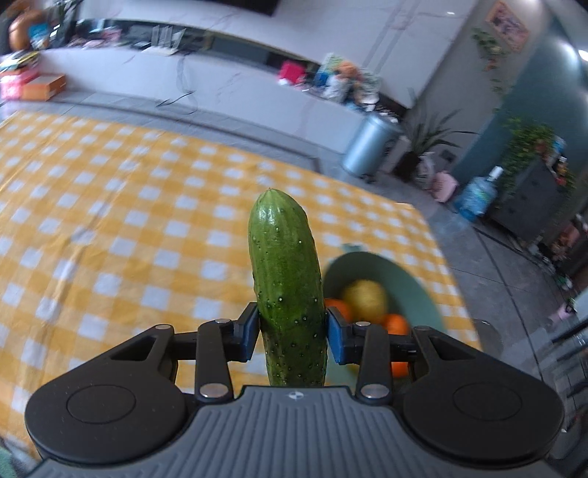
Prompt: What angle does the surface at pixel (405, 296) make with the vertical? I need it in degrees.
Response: 17

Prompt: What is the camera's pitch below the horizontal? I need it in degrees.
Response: 41

